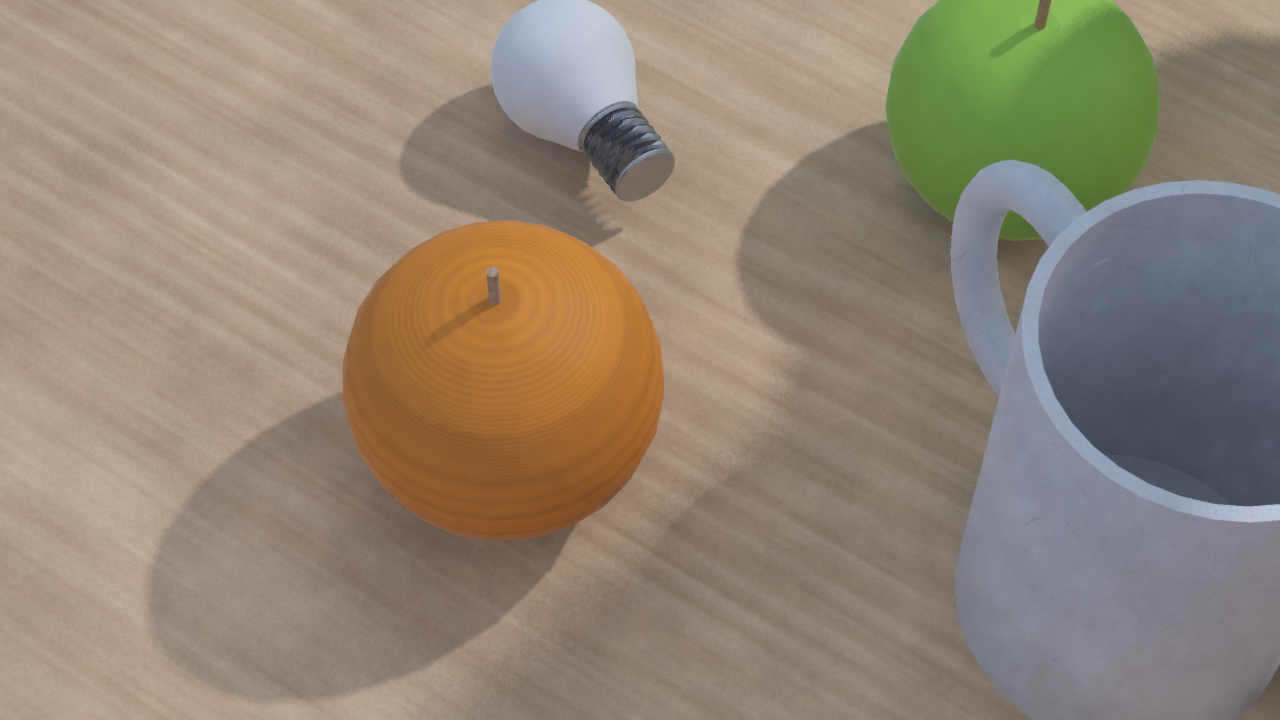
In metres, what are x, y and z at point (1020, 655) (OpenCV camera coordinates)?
(0.077, 0.060, 0.462)

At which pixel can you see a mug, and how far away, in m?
(1161, 400), 0.485 m

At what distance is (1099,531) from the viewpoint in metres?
0.405

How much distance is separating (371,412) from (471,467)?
2.5 centimetres

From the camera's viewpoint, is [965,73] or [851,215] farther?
[851,215]

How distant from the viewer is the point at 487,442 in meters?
0.453

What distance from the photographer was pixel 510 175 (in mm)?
552

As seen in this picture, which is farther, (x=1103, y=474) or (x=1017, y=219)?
(x=1017, y=219)

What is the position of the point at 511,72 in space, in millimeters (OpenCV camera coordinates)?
(-30, -67, 534)

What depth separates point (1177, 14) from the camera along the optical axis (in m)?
0.578

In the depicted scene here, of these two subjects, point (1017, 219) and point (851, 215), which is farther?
point (851, 215)

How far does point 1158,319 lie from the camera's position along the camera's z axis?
459 mm

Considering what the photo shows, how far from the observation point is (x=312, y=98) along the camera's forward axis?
564 millimetres

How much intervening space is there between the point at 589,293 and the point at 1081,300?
99 millimetres

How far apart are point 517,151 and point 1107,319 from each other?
0.540ft

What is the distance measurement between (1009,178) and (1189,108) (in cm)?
13.6

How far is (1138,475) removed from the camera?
504 millimetres

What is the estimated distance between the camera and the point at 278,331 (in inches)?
20.82
